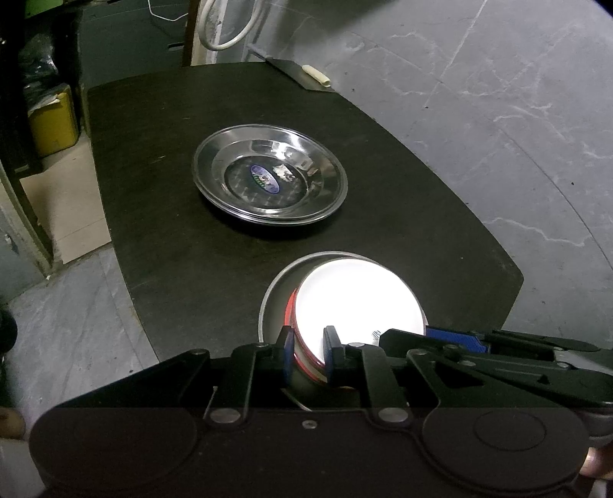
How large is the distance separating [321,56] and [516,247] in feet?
1.831

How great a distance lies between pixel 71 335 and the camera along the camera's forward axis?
0.740m

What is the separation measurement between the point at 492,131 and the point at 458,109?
0.225 feet

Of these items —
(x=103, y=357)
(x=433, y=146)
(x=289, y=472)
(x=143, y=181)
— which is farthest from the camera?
(x=103, y=357)

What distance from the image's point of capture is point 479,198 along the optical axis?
0.415m

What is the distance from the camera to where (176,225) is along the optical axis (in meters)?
0.251

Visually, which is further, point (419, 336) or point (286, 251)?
point (286, 251)

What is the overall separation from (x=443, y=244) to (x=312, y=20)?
0.576 meters

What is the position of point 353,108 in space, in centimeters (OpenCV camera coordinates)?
(8.6, -30.9, 50.9)

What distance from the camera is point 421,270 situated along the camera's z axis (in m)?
0.313

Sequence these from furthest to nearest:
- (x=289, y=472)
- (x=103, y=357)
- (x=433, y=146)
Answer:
(x=103, y=357)
(x=433, y=146)
(x=289, y=472)

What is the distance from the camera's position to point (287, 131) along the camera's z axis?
330mm

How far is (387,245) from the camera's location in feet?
1.042

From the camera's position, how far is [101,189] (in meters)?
0.245

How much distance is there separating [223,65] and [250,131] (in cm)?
33.6

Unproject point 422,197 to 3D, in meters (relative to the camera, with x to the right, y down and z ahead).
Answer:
(0.168, -0.098, 0.398)

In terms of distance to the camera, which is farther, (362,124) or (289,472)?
(362,124)

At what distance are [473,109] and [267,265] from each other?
0.399 m

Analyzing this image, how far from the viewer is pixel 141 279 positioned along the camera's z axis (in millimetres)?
213

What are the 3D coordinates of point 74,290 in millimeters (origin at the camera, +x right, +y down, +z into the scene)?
(-909, 107, 824)

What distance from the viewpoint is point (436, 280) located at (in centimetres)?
31.2

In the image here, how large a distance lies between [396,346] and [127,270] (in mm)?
220
